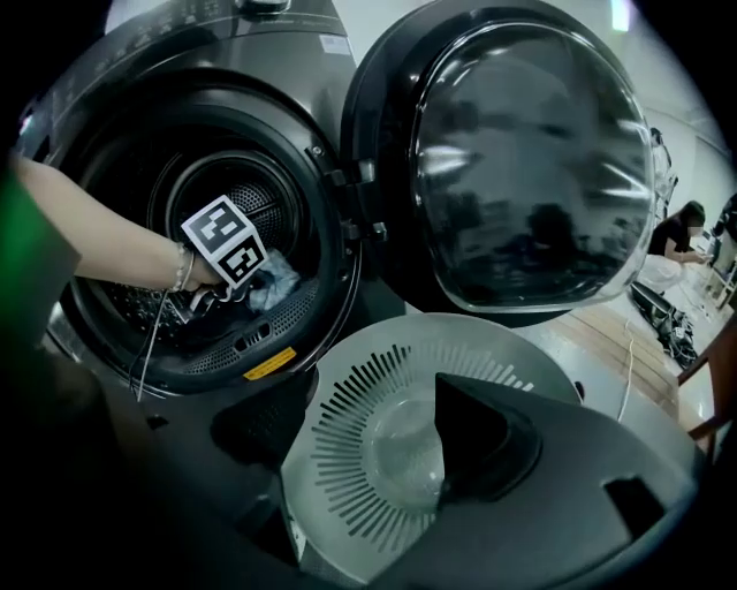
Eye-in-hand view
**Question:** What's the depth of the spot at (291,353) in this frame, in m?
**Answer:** 0.281 meters.

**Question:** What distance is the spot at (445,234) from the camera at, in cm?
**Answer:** 14.6 centimeters.

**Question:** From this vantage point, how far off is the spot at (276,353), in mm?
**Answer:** 266 millimeters.

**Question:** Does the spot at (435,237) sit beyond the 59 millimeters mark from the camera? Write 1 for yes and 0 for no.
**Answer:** 1

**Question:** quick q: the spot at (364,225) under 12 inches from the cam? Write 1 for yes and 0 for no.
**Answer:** 1

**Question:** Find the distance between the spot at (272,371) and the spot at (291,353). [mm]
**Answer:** 53 millimeters.

